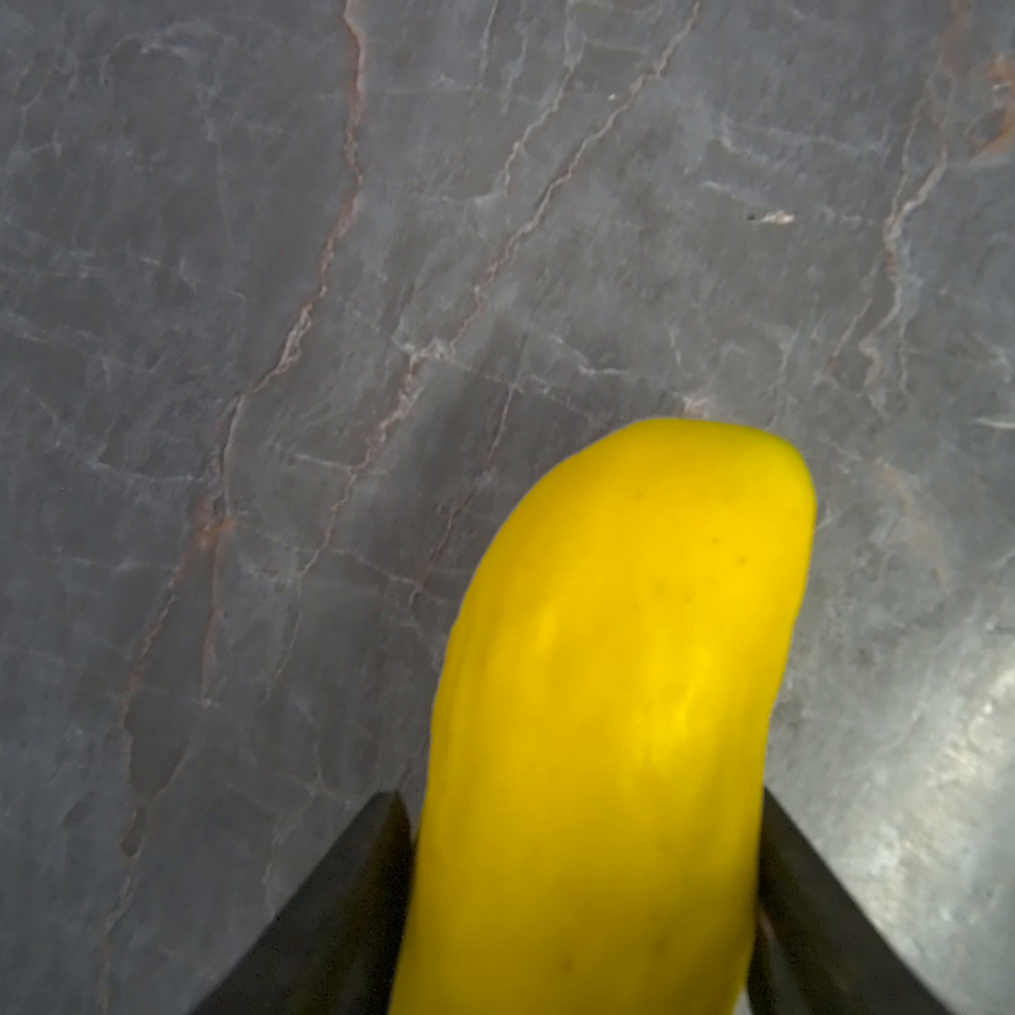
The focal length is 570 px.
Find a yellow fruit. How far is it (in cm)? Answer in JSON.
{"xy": [584, 869], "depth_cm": 6.8}
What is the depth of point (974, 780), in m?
0.110
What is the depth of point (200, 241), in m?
0.125
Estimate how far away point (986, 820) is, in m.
0.109
